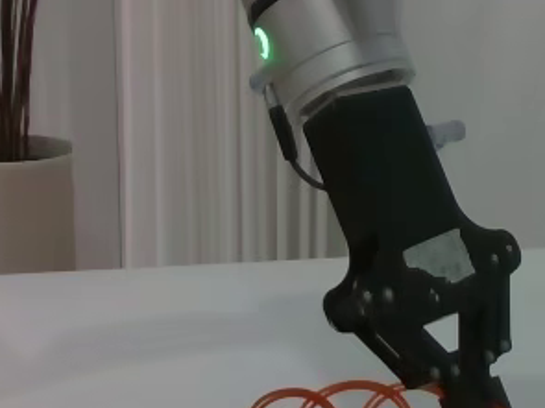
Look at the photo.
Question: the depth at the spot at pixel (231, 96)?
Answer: The estimated depth of the spot at pixel (231, 96) from the camera is 1734 mm.

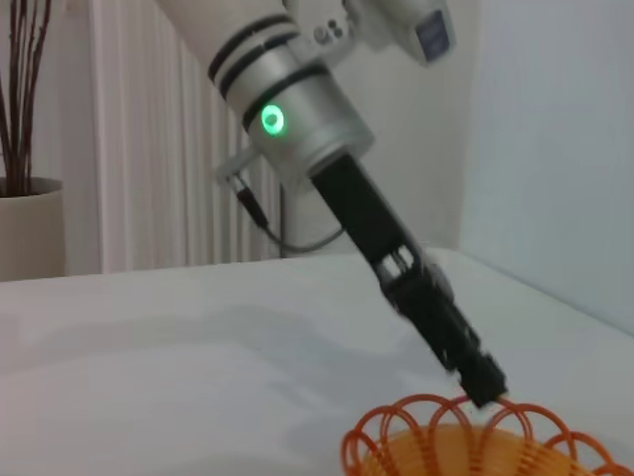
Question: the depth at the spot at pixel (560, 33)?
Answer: The estimated depth of the spot at pixel (560, 33) from the camera is 700 mm.

